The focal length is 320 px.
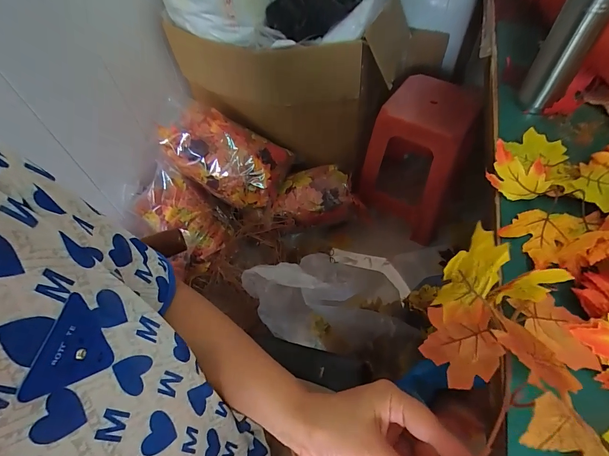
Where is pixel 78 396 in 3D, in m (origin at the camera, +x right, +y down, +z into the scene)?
(-0.133, 0.100, 0.190)

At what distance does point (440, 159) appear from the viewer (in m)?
1.059

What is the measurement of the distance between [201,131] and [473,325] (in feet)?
3.214

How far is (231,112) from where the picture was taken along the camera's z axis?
3.788 ft

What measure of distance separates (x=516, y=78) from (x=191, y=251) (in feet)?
3.229

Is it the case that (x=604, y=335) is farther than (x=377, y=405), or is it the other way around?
(x=604, y=335)

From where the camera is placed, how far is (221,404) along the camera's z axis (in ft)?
0.956

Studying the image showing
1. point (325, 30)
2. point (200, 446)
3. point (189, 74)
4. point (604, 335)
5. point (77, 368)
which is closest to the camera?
point (77, 368)

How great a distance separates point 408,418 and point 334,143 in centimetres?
107.3

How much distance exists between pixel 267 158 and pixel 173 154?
30.8 centimetres

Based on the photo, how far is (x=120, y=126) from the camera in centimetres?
112.0

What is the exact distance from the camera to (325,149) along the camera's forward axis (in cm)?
121.4

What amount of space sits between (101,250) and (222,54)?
90.8cm

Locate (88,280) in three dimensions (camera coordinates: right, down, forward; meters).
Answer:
(-0.143, 0.035, 0.215)

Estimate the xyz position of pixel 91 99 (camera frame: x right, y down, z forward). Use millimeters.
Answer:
(-715, -434, 1095)

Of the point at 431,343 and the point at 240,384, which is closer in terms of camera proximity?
the point at 240,384

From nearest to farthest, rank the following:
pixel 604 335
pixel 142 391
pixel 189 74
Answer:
pixel 142 391
pixel 604 335
pixel 189 74

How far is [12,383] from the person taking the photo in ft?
0.545

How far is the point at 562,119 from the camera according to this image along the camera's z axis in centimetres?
51.9

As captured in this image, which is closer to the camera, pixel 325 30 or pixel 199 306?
pixel 199 306

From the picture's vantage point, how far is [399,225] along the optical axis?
1267 millimetres

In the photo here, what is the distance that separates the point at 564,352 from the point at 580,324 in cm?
3.6

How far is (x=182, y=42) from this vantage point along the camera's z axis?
3.414ft
